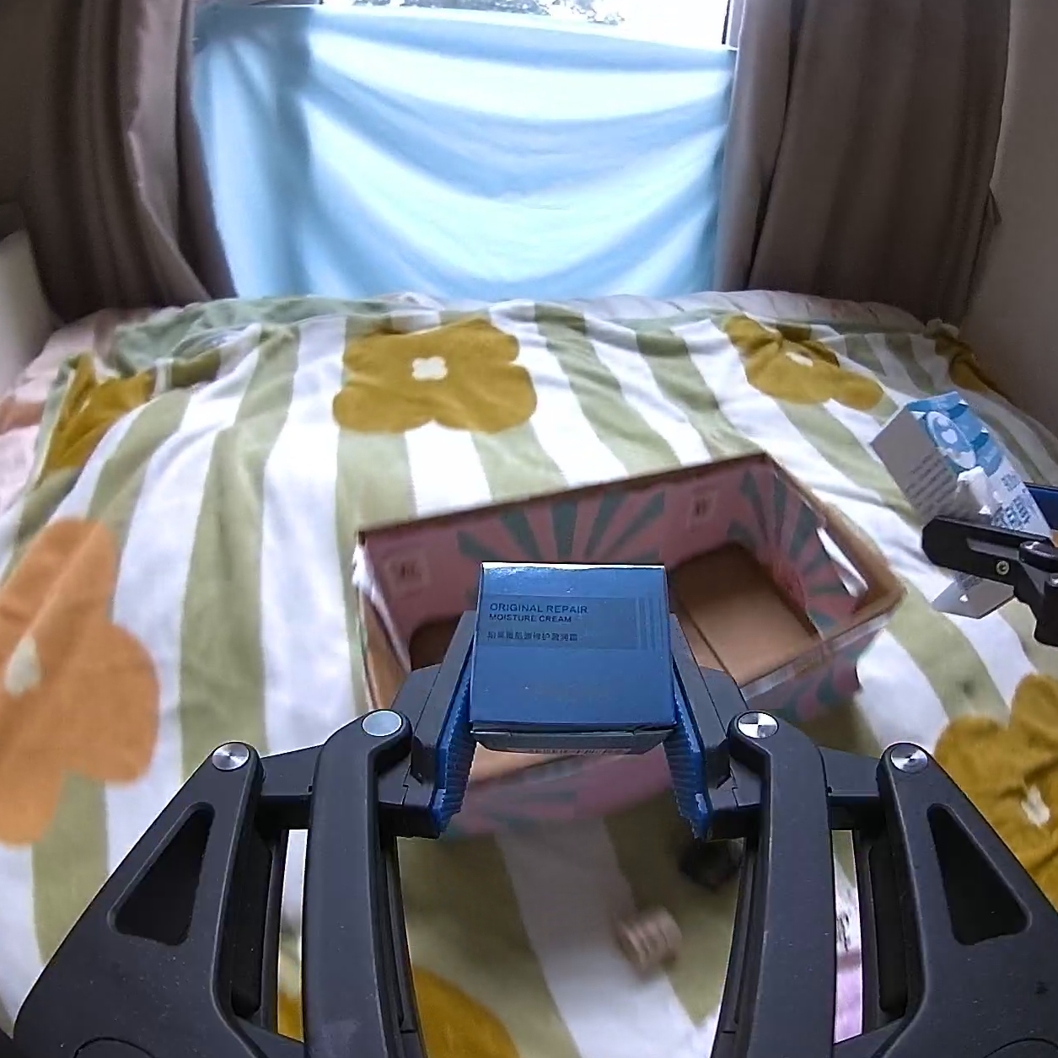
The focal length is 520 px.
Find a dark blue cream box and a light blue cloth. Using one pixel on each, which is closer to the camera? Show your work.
Dark blue cream box: at (571, 659), depth ≈ 9.1 cm
Light blue cloth: at (445, 153), depth ≈ 82.7 cm
Depths: 9.1 < 82.7
Closer to the camera: dark blue cream box
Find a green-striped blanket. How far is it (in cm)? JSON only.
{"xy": [159, 603], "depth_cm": 30.1}
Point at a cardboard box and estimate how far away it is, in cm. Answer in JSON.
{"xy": [778, 594], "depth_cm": 40.6}
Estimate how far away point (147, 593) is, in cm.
30.0
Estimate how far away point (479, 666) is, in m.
0.09
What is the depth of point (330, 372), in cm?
61.7
